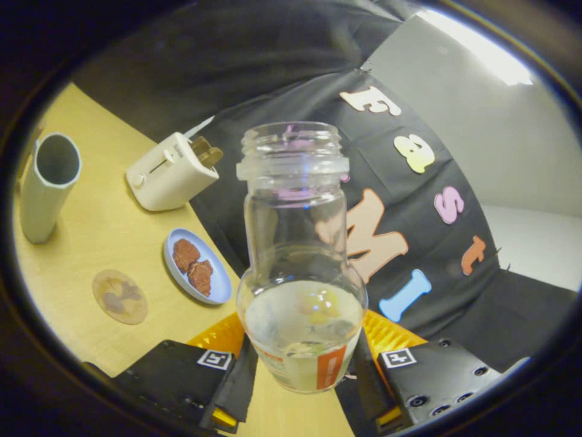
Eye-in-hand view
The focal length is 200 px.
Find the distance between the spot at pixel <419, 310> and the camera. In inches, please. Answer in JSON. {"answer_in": 28.0}
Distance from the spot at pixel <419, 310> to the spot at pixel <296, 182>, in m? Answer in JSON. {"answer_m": 1.025}
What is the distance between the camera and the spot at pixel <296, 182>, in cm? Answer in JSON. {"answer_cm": 7.2}
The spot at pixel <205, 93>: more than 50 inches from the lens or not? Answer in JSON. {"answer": false}
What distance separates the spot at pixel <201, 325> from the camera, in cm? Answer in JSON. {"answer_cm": 27.9}
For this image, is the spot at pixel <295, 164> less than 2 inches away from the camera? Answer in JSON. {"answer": false}
